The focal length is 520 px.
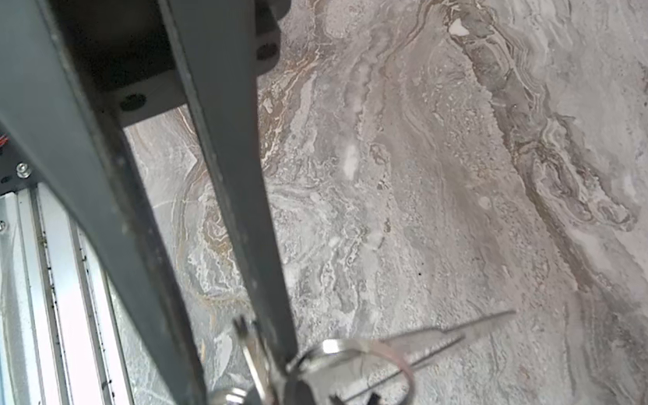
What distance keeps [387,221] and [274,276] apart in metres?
0.355

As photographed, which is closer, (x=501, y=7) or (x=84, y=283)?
(x=84, y=283)

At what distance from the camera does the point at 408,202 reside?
454 mm

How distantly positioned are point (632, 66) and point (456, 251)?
0.801ft

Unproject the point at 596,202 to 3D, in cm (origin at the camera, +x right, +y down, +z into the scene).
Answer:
(21.6, -0.4, 44.9)

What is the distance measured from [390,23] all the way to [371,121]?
0.376ft

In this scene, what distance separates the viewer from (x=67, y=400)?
40.2 cm

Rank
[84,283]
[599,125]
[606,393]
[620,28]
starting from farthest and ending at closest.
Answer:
[620,28], [599,125], [84,283], [606,393]

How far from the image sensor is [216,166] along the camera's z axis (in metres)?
0.095

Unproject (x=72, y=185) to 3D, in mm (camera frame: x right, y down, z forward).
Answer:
(-44, -3, 88)

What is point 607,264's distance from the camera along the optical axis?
0.431m

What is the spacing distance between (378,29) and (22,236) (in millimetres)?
382

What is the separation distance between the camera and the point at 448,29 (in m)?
0.525

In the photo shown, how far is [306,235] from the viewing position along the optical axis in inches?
17.50

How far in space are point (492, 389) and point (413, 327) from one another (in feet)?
0.203

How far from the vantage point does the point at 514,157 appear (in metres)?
0.466

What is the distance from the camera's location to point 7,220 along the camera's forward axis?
1.491ft

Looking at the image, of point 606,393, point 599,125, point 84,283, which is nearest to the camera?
point 606,393

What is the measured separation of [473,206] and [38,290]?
0.365m

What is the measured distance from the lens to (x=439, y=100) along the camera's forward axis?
1.613 feet

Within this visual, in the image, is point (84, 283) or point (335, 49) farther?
point (335, 49)

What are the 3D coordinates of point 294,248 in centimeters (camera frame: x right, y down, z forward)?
(-2.6, 3.2, 44.0)

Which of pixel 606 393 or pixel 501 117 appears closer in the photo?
pixel 606 393
